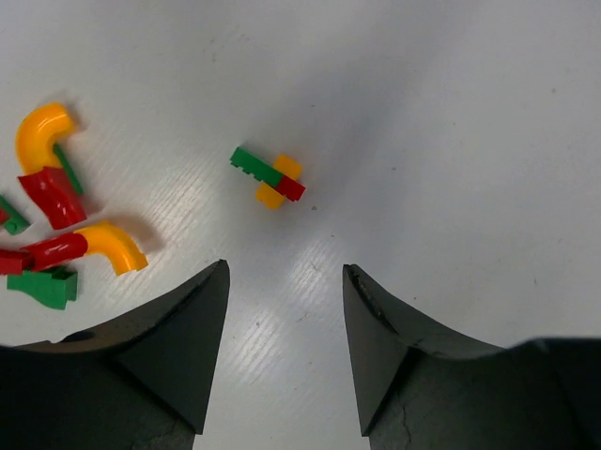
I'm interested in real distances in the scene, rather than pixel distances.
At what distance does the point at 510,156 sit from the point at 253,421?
0.262 metres

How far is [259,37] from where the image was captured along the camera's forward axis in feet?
0.720

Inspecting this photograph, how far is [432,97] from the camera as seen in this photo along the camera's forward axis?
239 millimetres

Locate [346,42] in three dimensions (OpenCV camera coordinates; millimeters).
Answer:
(29, -115, 226)

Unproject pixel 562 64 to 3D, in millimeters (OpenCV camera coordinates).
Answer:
(179, -111, 247)

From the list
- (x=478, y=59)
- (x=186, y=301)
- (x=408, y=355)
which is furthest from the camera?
(x=478, y=59)

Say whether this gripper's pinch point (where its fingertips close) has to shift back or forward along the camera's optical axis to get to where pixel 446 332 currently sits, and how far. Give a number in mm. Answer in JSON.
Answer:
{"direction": "back", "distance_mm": 67}

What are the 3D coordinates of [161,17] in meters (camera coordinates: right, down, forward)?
(-0.080, -0.122, 0.211)

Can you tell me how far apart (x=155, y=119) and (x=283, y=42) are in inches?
3.55

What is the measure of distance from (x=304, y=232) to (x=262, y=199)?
0.128 ft

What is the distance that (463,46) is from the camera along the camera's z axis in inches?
9.28

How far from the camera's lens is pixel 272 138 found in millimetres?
231

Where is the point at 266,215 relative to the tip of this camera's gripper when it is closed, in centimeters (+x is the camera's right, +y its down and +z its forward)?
(-1.5, -2.6, 8.9)

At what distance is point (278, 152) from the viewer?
23.3 centimetres

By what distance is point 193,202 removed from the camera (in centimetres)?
23.1

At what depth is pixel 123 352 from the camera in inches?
2.54

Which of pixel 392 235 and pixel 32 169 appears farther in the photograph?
pixel 392 235

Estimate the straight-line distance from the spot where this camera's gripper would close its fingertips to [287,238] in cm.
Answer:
9.5

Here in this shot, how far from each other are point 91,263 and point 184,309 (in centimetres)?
16.8

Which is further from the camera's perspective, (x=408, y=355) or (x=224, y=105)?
(x=224, y=105)

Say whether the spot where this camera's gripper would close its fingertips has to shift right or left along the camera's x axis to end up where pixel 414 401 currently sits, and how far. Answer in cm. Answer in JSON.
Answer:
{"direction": "right", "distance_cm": 2.5}

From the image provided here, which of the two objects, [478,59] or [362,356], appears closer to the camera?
[362,356]

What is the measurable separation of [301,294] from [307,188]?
72 mm

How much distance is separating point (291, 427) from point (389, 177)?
0.194m

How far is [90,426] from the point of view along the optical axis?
0.060 meters

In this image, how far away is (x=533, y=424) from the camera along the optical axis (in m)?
0.035

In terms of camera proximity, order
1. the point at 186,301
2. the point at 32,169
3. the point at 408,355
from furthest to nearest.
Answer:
the point at 32,169 → the point at 186,301 → the point at 408,355
